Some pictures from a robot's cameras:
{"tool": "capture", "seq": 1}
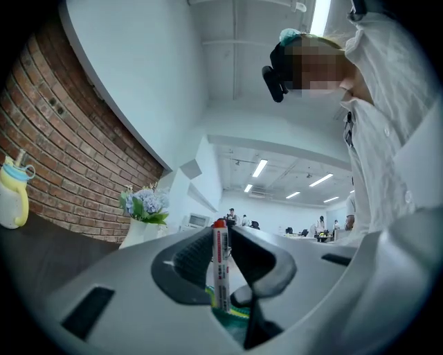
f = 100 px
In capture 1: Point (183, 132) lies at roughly one hundred twenty-two centimetres from the camera.
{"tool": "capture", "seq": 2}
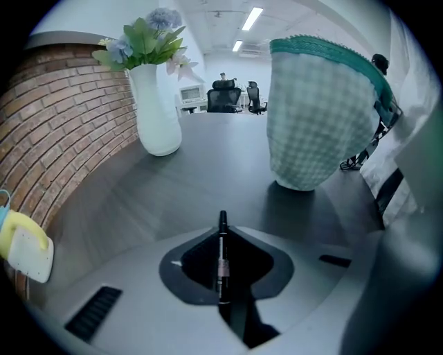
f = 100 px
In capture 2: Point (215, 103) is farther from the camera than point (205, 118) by eighty-nine centimetres.
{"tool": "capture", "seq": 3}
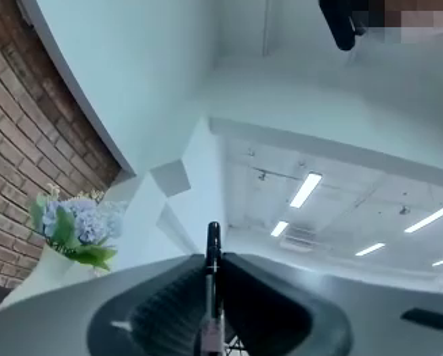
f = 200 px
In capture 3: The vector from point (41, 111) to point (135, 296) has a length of ninety-two centimetres.
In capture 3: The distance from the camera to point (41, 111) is sixty-one centimetres.
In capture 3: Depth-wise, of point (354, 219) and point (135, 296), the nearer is point (135, 296).
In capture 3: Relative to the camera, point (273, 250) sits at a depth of six hundred two centimetres.
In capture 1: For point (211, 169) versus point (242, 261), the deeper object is point (211, 169).
